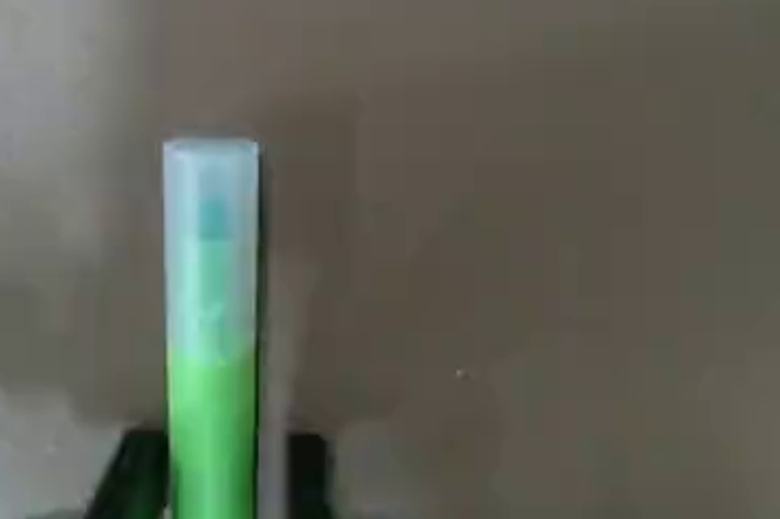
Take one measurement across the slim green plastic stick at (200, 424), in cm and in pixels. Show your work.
True size: about 1.5 cm
Opposite edges: (166, 424), (257, 424)
Size in the image = 257 - 166 = 91 px
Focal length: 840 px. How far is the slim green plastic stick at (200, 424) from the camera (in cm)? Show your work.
Depth = focal length * true size / size in the image = 840 * 1.5 / 91 = 13.8 cm
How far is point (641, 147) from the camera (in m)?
0.139
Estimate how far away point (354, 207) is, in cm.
13.9
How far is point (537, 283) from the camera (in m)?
0.145
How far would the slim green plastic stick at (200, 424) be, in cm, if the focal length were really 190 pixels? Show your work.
Depth = focal length * true size / size in the image = 190 * 1.5 / 91 = 3.1 cm
